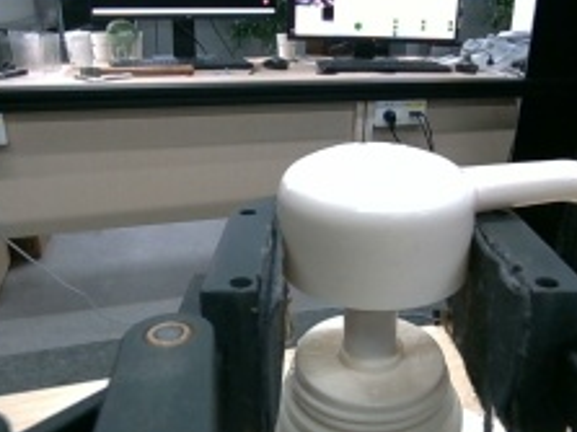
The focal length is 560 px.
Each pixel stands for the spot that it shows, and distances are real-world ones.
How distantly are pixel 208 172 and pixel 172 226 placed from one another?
856 millimetres

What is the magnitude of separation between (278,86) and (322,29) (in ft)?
2.588

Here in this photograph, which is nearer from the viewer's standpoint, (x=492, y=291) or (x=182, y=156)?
(x=492, y=291)

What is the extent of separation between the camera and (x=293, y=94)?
112.5 centimetres

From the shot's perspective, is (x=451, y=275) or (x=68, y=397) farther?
(x=68, y=397)

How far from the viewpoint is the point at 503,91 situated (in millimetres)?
1246

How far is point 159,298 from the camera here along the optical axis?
73.34 inches

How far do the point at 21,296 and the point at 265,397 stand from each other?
2000 mm

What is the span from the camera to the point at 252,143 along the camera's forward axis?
1.634 meters

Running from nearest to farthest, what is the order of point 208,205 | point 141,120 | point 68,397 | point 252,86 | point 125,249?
point 68,397, point 252,86, point 141,120, point 208,205, point 125,249

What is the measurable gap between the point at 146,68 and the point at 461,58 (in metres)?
1.080

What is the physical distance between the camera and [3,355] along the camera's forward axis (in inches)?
62.12

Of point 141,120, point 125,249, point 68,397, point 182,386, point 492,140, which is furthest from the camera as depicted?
point 125,249

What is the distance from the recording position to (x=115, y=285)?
1.942 metres

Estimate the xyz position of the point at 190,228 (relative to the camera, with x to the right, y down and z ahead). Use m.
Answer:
(-0.410, 0.053, 2.407)

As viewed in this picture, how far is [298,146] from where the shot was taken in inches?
66.06

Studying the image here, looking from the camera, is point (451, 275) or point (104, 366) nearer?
point (451, 275)

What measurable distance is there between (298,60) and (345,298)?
6.005 ft

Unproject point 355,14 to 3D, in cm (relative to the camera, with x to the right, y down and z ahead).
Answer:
(22.1, -65.8, 180.1)

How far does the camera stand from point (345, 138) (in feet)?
5.606

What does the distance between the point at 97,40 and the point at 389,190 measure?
1.825 m

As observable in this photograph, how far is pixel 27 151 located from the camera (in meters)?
1.464

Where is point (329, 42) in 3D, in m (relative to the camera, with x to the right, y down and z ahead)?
(0.139, -0.572, 1.832)
